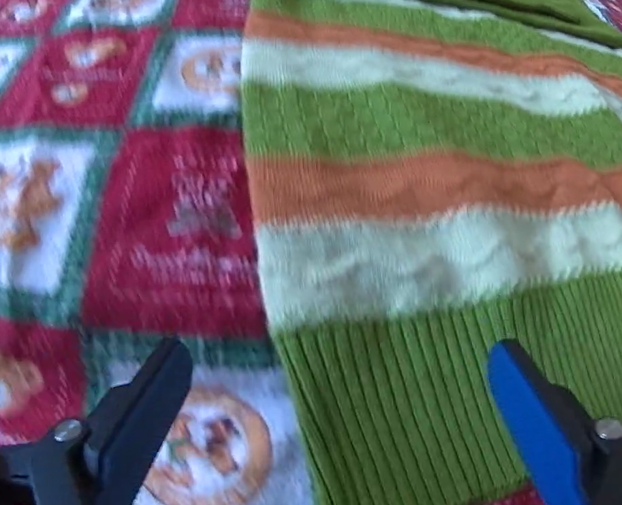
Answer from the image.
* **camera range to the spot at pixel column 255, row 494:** 0.12 m
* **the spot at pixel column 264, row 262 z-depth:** 0.15 m
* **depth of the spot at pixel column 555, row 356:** 0.15 m
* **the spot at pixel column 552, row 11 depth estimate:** 0.32 m
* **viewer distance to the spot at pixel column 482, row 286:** 0.15 m
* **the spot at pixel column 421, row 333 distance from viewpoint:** 0.14 m
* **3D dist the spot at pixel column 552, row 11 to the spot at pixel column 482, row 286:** 0.35 m
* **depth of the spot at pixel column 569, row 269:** 0.16 m
